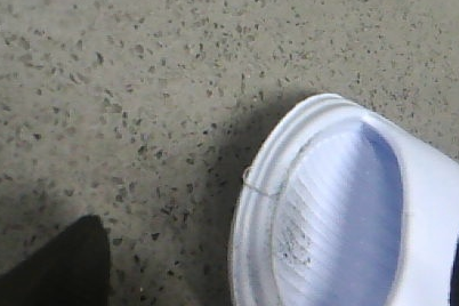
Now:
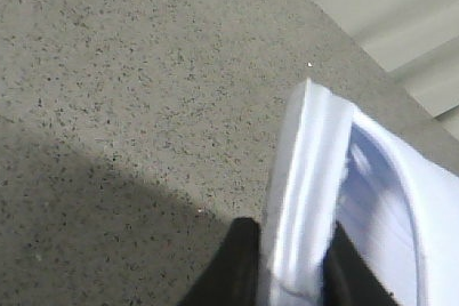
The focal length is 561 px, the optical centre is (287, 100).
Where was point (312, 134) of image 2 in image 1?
moved
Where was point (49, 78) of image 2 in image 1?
[369, 50]
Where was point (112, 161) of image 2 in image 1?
hidden
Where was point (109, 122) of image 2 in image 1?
[412, 115]
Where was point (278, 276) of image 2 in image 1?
moved
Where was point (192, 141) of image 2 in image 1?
out of view
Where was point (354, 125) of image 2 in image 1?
moved
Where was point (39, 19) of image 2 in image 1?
out of view
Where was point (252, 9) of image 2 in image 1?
out of view
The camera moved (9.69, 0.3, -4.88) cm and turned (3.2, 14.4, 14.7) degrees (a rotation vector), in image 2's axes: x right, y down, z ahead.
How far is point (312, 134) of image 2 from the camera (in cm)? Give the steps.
Match in image 1: it moved, so can't triangulate
Estimated depth ≈ 11.2 cm
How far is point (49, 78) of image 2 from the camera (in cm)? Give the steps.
Match in image 1: (369, 50)
Lens distortion: small
Corrected for the turn = (369, 50) rotated by (-3.2, -14.4, -14.7) degrees = (217, 80)
Shift in x = 217 − 49 = 168 px
Pixels from centre = 217 − 287 = -70 px
Depth = (focal length × move right − pixels from centre × move ahead) ÷ shift = (561 × 9.69 − (-70) × (-4.88)) ÷ 168 = (5436.09 − 341.6) ÷ 168 = 5094.49 ÷ 168 = 30.3 cm
